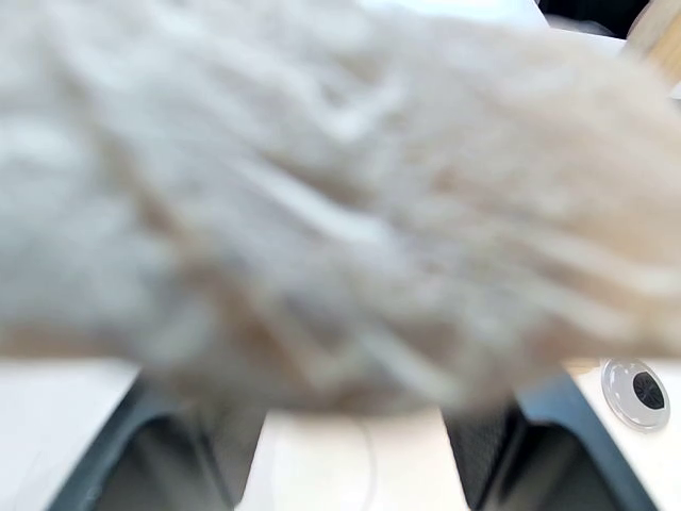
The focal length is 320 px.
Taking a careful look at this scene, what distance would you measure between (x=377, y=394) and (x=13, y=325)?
0.074 meters

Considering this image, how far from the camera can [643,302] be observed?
2.87 inches

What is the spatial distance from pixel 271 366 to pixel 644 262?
0.301ft

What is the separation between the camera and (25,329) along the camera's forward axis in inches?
2.60

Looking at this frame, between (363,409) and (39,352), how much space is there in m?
0.065

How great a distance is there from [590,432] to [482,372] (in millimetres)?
19

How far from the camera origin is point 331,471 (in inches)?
7.86

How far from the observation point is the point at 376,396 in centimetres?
6.2

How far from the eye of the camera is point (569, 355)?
0.065m

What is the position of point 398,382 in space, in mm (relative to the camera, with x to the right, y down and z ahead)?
(11, 23, 67)

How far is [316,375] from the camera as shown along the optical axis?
0.070 m

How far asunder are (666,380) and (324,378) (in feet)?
1.022

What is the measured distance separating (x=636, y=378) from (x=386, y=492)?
0.209 metres

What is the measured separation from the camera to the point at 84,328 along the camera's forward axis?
7.1 centimetres

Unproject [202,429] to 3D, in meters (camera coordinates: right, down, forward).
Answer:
(-0.027, 0.029, 0.060)

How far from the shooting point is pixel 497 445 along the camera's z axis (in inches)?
2.38

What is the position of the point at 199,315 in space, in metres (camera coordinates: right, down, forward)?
(-0.033, 0.010, 0.074)

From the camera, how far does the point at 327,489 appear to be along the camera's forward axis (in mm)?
195
